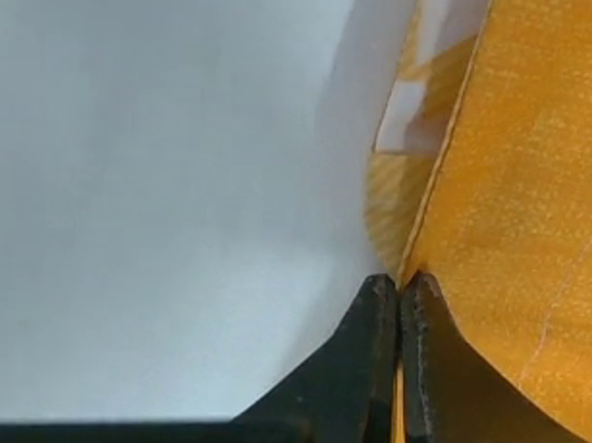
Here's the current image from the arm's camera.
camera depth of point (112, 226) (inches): 5.9
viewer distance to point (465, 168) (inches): 5.6
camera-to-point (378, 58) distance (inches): 5.3
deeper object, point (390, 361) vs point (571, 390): point (571, 390)
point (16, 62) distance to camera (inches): 5.3
